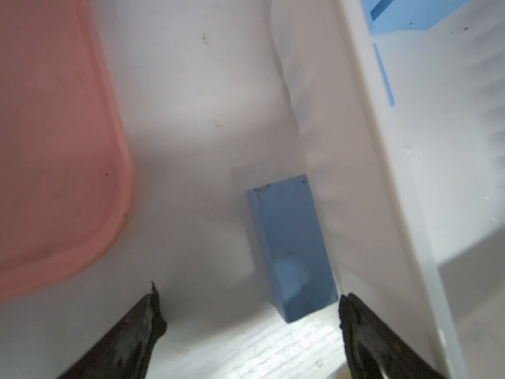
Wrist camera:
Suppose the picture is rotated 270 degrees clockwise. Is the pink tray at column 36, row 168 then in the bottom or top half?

Bottom.

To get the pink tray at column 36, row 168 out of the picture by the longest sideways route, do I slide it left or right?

Right.

